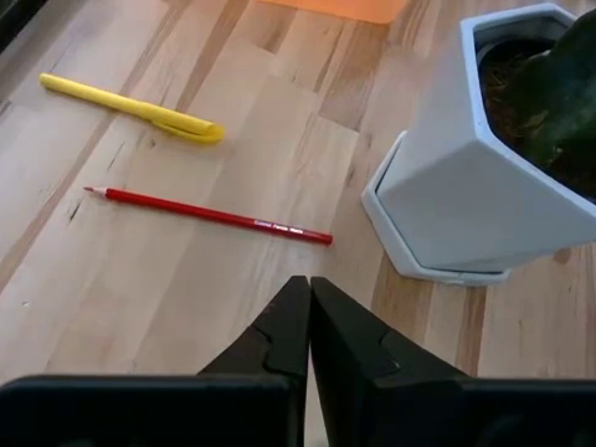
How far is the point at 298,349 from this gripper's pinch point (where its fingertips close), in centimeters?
4.4

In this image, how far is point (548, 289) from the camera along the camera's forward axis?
0.331 m

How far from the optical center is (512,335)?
0.306 metres

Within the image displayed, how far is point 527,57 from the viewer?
0.229 metres

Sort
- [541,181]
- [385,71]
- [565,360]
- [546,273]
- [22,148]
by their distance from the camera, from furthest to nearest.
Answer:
[385,71]
[546,273]
[565,360]
[22,148]
[541,181]

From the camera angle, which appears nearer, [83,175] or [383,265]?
[83,175]

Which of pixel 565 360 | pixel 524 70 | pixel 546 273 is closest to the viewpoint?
pixel 524 70

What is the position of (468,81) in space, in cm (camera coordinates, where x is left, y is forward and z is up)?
(-8.1, 19.4, 6.7)

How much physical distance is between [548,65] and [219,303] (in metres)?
0.222

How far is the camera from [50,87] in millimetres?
283

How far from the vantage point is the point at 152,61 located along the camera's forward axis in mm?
316

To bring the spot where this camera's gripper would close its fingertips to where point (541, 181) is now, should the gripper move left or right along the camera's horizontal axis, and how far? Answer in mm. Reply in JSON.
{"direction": "right", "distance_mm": 101}

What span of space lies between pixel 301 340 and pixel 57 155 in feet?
0.873

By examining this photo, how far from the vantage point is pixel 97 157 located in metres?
0.274

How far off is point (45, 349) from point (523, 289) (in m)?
0.340

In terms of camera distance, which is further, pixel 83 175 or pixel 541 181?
pixel 83 175

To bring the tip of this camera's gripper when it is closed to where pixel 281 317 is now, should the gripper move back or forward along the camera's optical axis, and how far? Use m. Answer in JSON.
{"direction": "back", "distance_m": 0.031}

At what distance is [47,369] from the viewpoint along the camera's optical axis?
219mm

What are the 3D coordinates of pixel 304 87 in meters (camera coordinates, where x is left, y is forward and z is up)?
(-0.005, 0.346, 0.116)

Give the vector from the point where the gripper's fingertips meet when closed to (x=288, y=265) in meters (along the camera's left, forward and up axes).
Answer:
(0.012, 0.171, -0.009)

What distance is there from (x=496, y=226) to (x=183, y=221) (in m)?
0.191

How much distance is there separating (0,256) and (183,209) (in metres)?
0.113

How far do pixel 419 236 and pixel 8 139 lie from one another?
0.935ft

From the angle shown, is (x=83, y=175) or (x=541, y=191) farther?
(x=83, y=175)

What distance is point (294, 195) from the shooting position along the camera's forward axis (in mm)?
303

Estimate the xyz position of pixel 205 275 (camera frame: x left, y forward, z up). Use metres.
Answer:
(0.061, 0.263, -0.034)

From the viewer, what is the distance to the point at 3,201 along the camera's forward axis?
246 mm
